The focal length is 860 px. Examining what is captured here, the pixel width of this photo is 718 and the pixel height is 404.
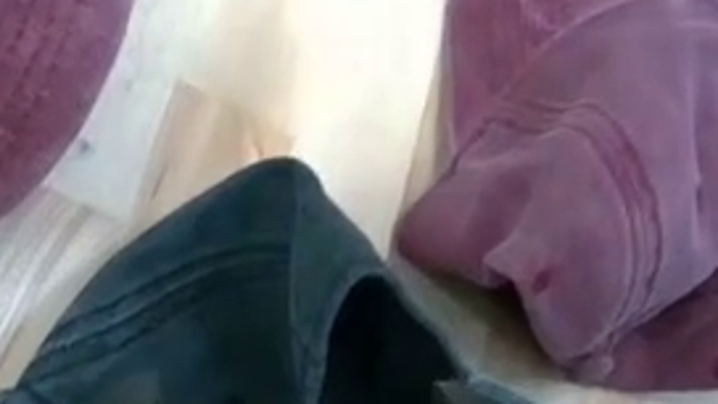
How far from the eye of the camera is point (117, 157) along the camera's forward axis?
0.24m

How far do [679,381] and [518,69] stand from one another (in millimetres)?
129

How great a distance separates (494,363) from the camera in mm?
306

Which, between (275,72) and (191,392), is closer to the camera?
(191,392)

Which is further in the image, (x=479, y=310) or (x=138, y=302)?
(x=479, y=310)

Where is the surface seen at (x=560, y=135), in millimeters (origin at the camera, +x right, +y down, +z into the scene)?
(57, -18, 259)

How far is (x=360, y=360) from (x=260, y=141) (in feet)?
0.28

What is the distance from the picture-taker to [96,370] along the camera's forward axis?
197 mm

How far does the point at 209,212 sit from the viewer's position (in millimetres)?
217

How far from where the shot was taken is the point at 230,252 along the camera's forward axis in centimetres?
22.2

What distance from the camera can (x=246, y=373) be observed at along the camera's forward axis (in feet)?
0.77

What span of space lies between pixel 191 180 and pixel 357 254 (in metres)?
0.08

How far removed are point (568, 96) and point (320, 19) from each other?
0.08 m

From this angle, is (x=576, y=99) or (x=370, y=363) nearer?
(x=370, y=363)

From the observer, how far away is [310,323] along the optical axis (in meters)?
0.20

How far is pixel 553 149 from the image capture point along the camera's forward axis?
25.7 cm

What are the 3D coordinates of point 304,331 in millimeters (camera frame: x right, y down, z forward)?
(-13, 30, 198)
